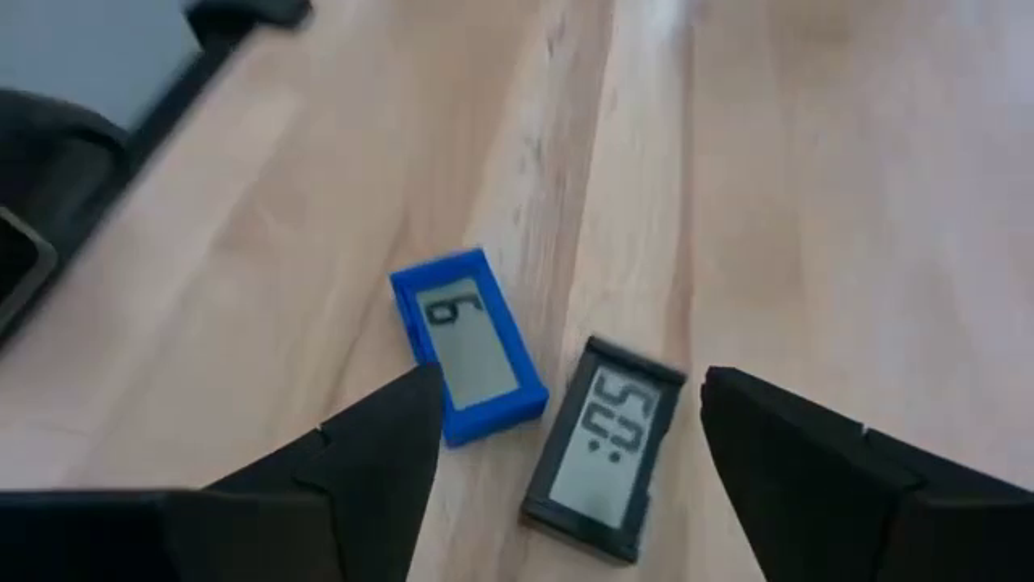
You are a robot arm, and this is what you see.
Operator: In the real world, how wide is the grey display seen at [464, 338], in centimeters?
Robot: 2 cm
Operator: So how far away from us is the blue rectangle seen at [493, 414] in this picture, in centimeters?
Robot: 16 cm
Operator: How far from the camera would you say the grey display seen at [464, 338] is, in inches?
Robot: 7 in
